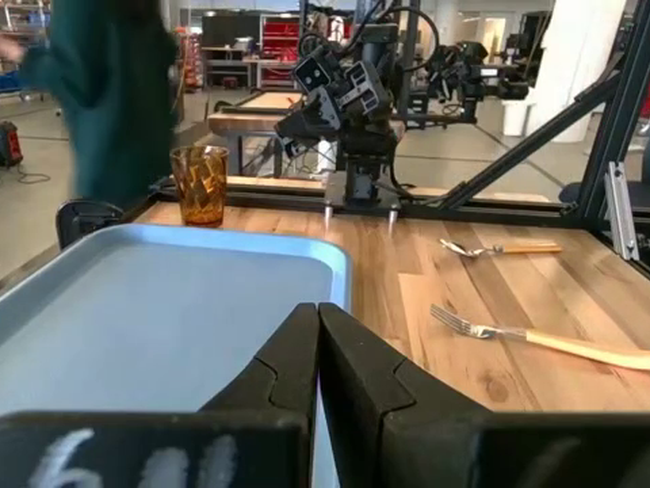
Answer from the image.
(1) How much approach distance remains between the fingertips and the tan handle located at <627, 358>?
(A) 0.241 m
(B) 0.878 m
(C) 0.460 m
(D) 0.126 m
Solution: A
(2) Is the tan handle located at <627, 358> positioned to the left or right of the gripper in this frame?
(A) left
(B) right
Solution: B
